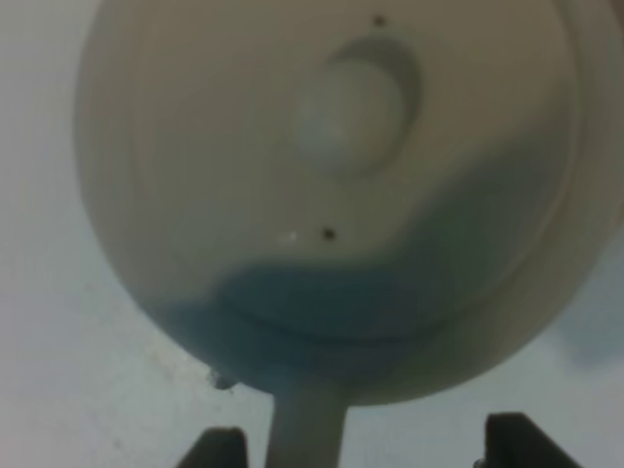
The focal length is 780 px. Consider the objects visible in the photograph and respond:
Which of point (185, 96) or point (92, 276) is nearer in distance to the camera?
point (185, 96)

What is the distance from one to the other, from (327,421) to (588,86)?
0.059 metres

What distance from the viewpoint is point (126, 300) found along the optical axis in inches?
7.03

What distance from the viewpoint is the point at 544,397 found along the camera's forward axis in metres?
0.170

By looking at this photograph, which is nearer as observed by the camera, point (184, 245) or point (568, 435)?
point (184, 245)

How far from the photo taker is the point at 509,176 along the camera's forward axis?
0.103 m

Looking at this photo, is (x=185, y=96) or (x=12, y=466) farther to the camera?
(x=12, y=466)

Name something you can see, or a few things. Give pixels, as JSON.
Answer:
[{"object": "brown teapot", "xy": [352, 160]}]

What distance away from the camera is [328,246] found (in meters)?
0.103

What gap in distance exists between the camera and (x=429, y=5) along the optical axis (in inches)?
3.92

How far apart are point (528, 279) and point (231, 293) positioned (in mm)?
41

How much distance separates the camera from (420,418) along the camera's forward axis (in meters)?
0.174

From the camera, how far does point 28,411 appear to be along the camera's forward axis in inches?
7.33

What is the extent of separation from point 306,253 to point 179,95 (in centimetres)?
2.7

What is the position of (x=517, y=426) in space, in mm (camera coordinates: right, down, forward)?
(29, 27, 108)

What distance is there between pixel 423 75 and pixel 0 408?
0.455ft

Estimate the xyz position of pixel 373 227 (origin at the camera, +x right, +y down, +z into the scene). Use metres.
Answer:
(0.008, -0.001, 0.102)

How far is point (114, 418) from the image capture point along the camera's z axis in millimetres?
184
